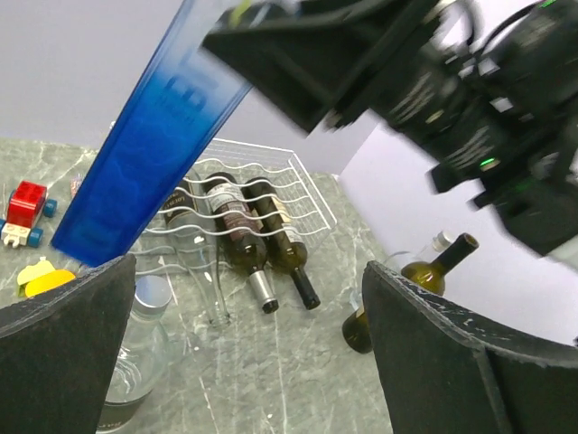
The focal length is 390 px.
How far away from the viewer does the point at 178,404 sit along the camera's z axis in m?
0.501

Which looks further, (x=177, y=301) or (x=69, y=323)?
(x=177, y=301)

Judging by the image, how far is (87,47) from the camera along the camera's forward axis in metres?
0.615

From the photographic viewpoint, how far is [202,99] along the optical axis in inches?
9.76

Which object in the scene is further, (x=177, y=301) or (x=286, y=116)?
(x=177, y=301)

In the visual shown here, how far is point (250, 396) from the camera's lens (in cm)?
56.2

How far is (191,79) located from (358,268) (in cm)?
73.9

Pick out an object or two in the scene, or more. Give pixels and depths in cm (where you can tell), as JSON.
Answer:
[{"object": "green wine bottle", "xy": [426, 276], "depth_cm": 62.7}, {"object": "red toy car", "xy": [24, 212], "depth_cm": 51.4}, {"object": "rack", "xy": [293, 171]}]

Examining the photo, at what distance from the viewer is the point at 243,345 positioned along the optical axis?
61.3 centimetres

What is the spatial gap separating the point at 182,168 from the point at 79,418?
204 mm

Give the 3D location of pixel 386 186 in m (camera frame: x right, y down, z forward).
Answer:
(0.263, -0.082, 1.076)

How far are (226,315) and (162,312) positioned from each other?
1.058 ft

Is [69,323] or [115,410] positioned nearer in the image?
[69,323]

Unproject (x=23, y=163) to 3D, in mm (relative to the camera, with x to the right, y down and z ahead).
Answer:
(-455, -92, 637)

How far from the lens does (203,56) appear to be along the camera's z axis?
233mm

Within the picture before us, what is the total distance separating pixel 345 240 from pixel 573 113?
0.735m

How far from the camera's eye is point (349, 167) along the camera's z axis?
46.36 inches

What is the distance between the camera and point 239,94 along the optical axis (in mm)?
248
